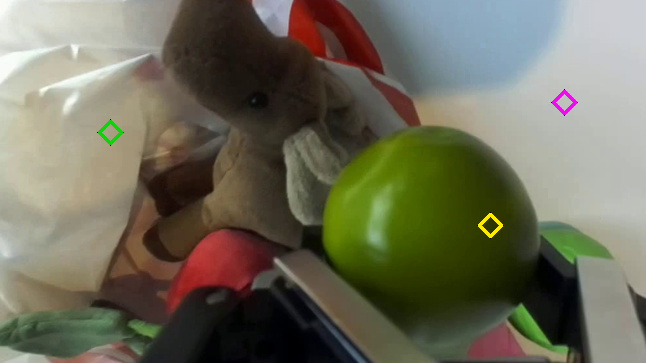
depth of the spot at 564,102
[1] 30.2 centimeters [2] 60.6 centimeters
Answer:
[1]
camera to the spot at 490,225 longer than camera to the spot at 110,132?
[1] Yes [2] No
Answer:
[2]
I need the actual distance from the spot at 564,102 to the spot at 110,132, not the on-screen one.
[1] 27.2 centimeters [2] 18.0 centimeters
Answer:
[1]
